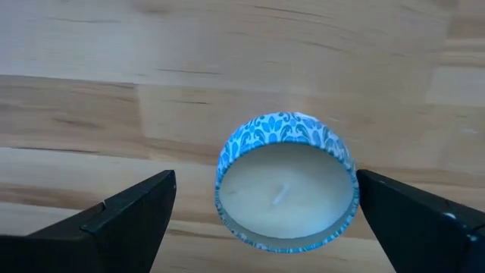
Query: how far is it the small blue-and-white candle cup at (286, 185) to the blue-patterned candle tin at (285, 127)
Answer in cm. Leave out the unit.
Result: 2.8
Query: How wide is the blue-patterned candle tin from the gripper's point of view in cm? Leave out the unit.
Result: 5.9
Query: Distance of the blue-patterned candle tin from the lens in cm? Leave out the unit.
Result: 9.8
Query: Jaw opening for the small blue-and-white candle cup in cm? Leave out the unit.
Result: 5.9
